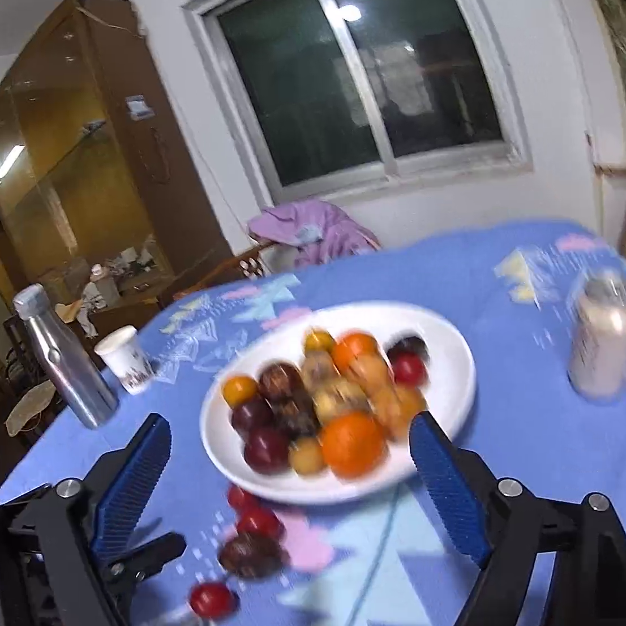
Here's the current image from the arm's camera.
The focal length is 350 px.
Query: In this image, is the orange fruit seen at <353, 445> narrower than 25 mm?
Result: no
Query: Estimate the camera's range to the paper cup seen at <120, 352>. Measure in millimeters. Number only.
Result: 460
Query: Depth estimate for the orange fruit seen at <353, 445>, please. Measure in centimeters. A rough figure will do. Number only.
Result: 23
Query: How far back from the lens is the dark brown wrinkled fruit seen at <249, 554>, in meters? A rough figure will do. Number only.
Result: 0.19
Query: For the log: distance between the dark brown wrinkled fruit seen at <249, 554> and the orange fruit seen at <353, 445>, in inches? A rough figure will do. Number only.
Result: 4
